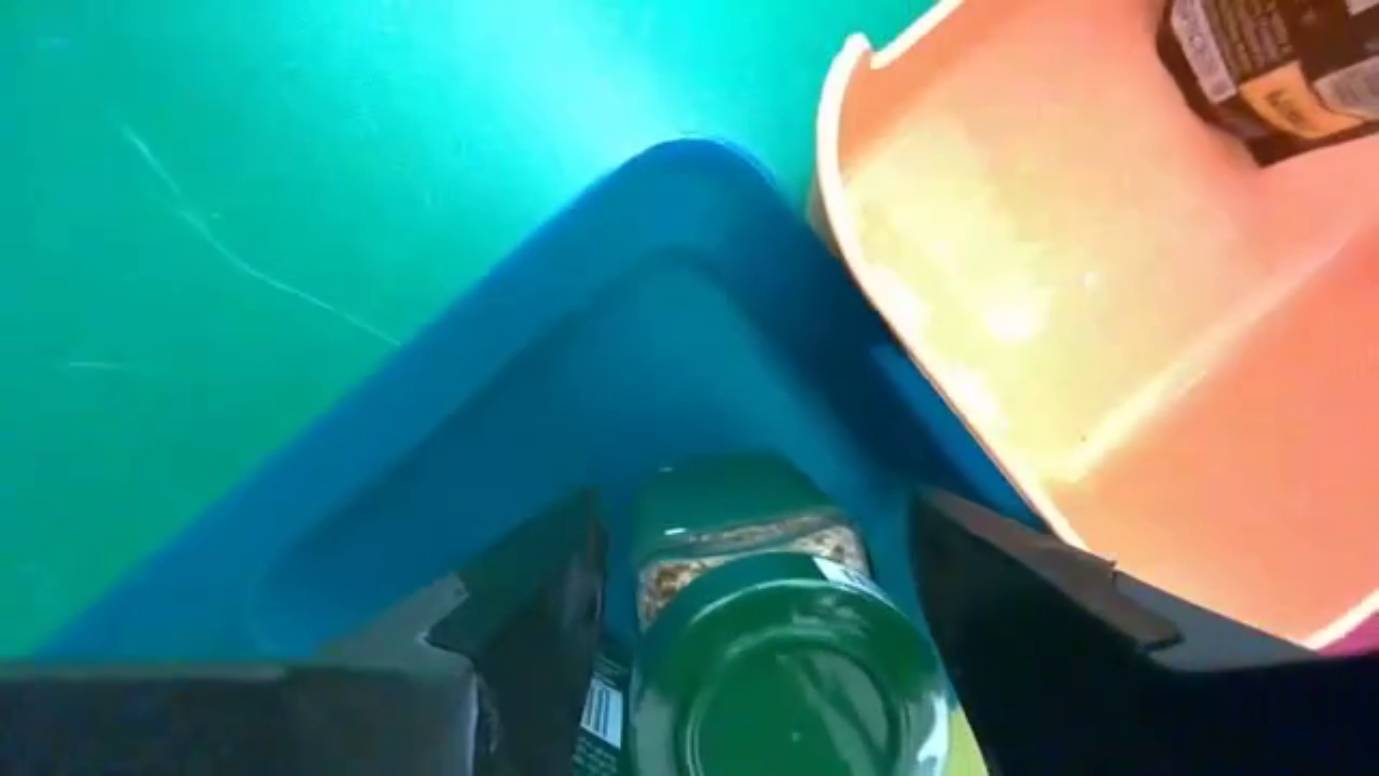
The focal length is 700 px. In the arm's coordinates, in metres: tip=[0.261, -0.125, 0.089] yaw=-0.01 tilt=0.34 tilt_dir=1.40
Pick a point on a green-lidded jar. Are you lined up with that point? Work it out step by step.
Green-lidded jar: pixel (787, 660)
Going straight down, the gripper lands at: (714, 445)
Gap right in the image ≈ 0.001 m
Gap up in the image ≈ -0.019 m
Image right, in the arm's axes = (cos(yaw), sin(yaw)) = (cos(-0.01), sin(-0.01)) = (1.000, -0.010)
Image up, in the arm's axes = (-sin(yaw), cos(yaw)) = (0.010, 1.000)
Move = gap right * image right + gap up * image up = 0.001 * (1.000, -0.010) + (-0.019) * (0.010, 1.000) = (0.001, -0.019) m
Target = tip + move = (0.261, -0.125) + (0.001, -0.019) = (0.262, -0.144) m
Distance to move = sqrt(0.001^2 + (-0.019)^2) = 0.019 m
Lined up (within 0.02 m)? 0.019 < 0.02, so yes
